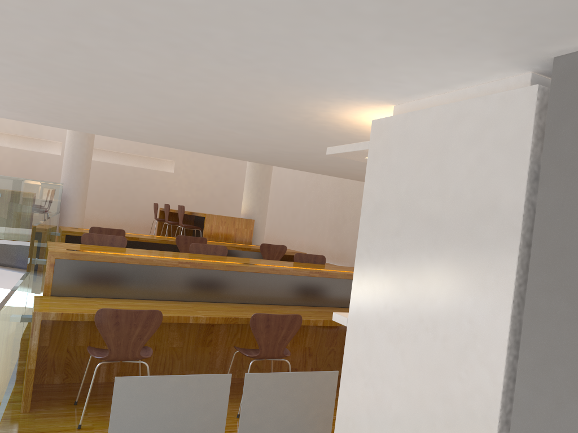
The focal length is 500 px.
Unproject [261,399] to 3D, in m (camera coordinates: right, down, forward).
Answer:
(-0.12, 0.77, 2.12)

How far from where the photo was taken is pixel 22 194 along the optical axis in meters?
6.13

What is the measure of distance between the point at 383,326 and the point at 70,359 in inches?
130

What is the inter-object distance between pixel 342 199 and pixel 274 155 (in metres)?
7.00

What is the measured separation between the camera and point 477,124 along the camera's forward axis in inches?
27.3

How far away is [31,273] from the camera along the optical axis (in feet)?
11.5

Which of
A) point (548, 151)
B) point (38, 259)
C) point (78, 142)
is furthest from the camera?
point (78, 142)

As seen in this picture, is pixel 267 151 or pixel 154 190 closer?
pixel 267 151

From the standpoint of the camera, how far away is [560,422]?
1.77 ft

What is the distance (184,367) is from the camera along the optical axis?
3892 mm

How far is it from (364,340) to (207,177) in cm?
1034

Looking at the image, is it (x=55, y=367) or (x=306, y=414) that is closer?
(x=306, y=414)

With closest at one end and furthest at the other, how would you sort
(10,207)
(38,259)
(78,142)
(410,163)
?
1. (410,163)
2. (38,259)
3. (10,207)
4. (78,142)

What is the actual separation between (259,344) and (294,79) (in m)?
2.77

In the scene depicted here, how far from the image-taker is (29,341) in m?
3.17

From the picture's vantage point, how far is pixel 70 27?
70 cm

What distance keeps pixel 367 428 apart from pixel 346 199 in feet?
25.8

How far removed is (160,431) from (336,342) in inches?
108

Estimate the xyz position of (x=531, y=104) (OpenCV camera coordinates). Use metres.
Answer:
(0.30, -0.14, 0.62)

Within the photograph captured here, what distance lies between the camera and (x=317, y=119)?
1109mm

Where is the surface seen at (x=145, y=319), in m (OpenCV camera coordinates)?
(-0.86, 0.62, 3.00)

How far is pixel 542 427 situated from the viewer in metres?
0.56

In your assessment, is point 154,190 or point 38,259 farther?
point 154,190
